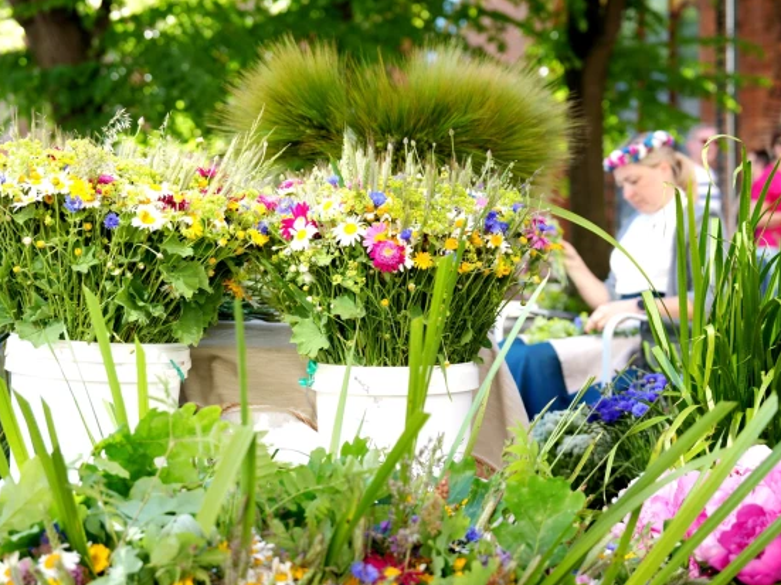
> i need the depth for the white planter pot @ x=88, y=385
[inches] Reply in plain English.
The camera sees the white planter pot @ x=88, y=385 at a depth of 96.7 in.
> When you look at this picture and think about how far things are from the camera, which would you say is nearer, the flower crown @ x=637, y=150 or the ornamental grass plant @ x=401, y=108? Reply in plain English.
Between the flower crown @ x=637, y=150 and the ornamental grass plant @ x=401, y=108, the one more in the foreground is the ornamental grass plant.
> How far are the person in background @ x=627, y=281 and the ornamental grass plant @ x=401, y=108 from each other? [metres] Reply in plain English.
The ornamental grass plant @ x=401, y=108 lies at a distance from the person in background @ x=627, y=281 of about 1.553 m.
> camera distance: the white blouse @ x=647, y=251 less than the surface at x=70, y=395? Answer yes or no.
no
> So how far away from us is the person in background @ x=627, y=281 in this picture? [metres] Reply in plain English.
From the lens, the person in background @ x=627, y=281 is about 4.134 m away.
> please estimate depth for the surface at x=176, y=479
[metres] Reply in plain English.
From the lens, the surface at x=176, y=479 is about 2.065 m away.
